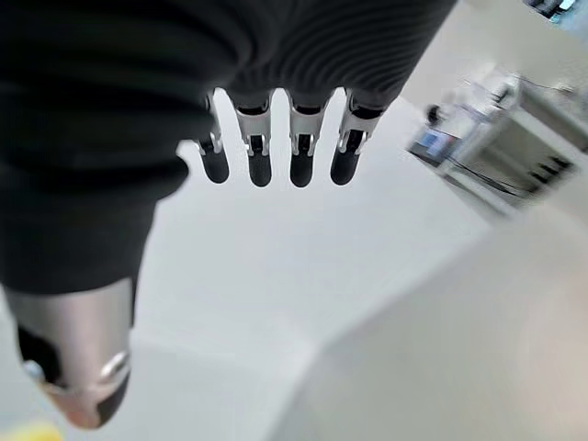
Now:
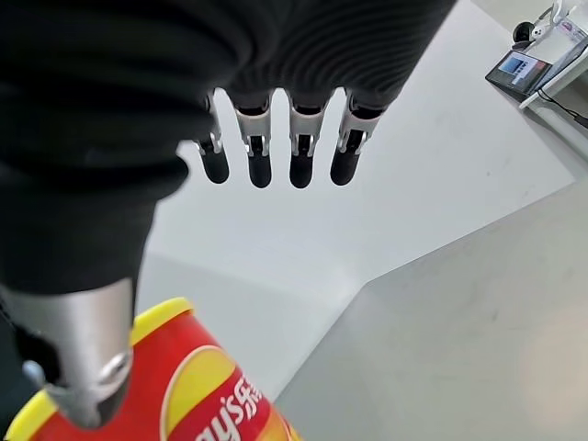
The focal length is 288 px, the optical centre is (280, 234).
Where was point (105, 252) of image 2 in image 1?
on the gripper
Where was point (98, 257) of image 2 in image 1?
on the gripper
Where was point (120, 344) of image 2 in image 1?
on the gripper
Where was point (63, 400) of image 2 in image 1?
on the gripper
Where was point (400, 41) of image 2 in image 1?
on the gripper
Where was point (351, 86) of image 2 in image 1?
on the gripper
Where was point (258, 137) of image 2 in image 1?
on the gripper
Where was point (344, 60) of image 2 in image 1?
on the gripper
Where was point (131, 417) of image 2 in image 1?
out of view
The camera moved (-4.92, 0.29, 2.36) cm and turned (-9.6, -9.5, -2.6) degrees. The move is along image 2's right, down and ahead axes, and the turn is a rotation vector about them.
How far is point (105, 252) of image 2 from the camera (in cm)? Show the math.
Same point in image 1: it moves with the camera, so can't triangulate
Estimated depth ≈ 5.9 cm
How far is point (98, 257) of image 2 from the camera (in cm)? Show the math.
Same point in image 1: it moves with the camera, so can't triangulate
Estimated depth ≈ 5.9 cm
